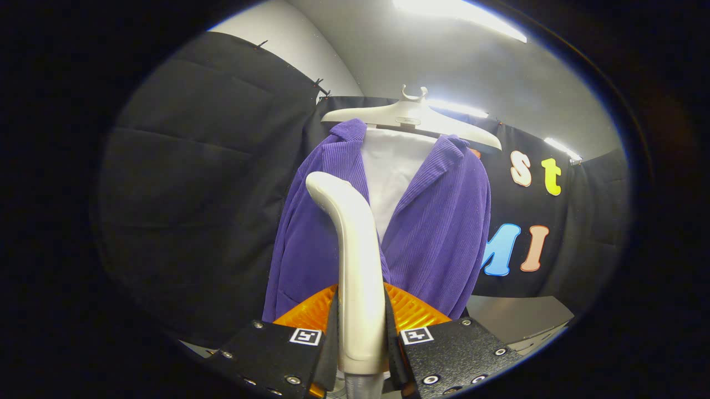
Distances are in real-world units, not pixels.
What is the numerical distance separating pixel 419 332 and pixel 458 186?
0.811 ft

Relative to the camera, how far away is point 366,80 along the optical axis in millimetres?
2720

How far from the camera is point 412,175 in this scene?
0.952 feet

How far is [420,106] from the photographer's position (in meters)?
0.33

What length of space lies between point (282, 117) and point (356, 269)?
3.473 ft

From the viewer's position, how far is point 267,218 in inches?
31.41

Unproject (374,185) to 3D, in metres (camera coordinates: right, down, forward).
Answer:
(0.023, -0.041, 0.308)

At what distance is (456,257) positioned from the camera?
0.24 meters

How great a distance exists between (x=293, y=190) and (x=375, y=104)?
936 millimetres

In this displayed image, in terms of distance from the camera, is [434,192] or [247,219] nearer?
[434,192]

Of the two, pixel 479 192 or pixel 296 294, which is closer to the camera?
pixel 479 192

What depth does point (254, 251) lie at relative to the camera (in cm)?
72.7

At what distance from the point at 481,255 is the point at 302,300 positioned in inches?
13.12

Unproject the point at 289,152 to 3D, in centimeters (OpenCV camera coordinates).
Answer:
(-40.4, -34.8, 92.3)

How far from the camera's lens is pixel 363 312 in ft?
0.29

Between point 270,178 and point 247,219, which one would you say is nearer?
point 247,219

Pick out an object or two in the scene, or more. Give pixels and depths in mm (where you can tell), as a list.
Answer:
- purple corduroy jacket [432,233]: 251 mm
- white panel [394,171]: 305 mm
- garment steamer [355,243]: 124 mm
- white hanger [410,118]

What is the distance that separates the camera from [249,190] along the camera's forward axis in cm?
71.4
